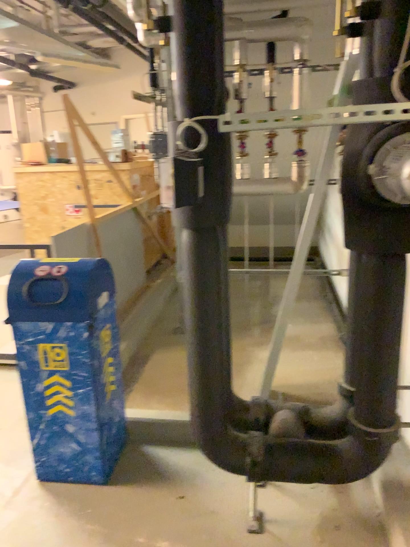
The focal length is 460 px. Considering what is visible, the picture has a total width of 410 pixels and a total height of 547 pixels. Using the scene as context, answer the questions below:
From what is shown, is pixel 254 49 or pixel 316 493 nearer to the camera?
pixel 316 493

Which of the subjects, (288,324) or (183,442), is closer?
(183,442)

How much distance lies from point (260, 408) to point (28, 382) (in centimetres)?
108

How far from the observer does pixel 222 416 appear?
1822mm

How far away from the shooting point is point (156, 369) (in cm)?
327

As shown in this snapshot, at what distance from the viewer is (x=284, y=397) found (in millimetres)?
2766

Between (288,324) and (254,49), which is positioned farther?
(288,324)

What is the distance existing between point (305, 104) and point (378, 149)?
9.17 ft

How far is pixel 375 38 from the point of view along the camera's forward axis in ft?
4.67

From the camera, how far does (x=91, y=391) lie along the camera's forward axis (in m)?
2.10

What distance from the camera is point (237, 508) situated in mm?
2018

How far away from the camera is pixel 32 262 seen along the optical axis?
2.07m

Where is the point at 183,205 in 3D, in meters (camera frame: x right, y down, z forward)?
(-0.07, -0.20, 1.49)

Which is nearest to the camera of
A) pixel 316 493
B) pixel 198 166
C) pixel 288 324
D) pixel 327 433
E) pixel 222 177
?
pixel 198 166

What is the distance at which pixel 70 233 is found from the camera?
11.8ft

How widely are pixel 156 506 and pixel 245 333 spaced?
185 centimetres

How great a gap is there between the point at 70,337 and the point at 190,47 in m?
1.29

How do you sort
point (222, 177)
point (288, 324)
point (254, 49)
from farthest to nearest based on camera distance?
point (288, 324), point (254, 49), point (222, 177)

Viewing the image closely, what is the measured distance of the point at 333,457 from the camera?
69.4 inches

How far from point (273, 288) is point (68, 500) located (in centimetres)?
236

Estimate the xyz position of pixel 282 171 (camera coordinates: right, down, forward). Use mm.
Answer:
(583, -723, 3412)

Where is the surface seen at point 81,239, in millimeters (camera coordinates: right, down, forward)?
(-980, -224, 3629)

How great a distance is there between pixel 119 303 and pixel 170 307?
0.49 m
